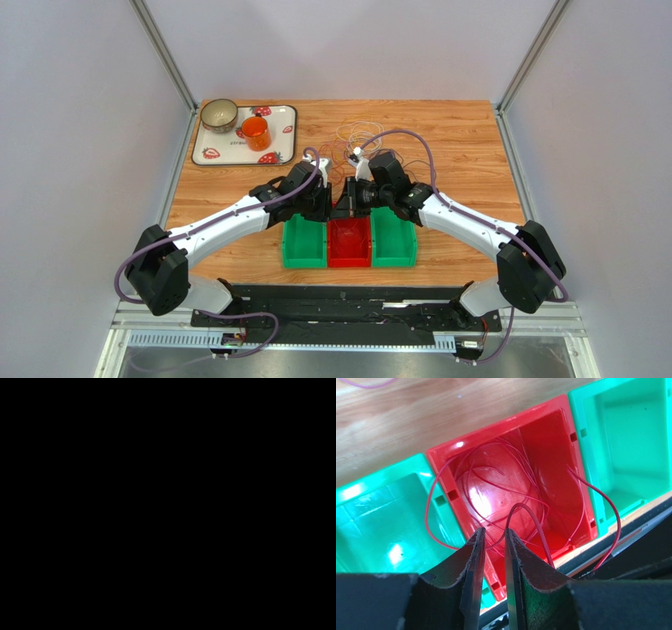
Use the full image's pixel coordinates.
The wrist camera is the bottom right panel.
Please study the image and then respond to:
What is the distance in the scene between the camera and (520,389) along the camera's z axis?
0.809 ft

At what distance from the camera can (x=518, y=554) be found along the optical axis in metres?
0.099

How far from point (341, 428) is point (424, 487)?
0.106 m

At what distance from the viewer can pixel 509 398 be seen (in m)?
0.243

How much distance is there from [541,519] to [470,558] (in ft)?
0.671

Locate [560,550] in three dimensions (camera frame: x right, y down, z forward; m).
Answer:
(0.064, 0.052, 0.259)

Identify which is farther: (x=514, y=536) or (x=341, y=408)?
(x=341, y=408)

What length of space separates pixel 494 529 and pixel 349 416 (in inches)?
7.04

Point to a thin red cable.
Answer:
(521, 505)

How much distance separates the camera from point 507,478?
0.262 metres

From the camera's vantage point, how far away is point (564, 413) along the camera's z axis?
18.5 centimetres

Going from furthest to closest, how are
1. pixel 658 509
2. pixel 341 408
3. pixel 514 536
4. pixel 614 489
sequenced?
pixel 658 509 > pixel 614 489 > pixel 341 408 > pixel 514 536

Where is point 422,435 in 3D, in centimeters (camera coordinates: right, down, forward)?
(-7.9, -6.6, 21.6)

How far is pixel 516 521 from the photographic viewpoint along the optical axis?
0.916ft

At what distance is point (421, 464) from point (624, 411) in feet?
0.798

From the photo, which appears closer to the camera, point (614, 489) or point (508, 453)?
point (508, 453)

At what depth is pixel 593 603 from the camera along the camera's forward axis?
0.031m

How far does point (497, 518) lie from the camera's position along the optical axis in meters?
0.269
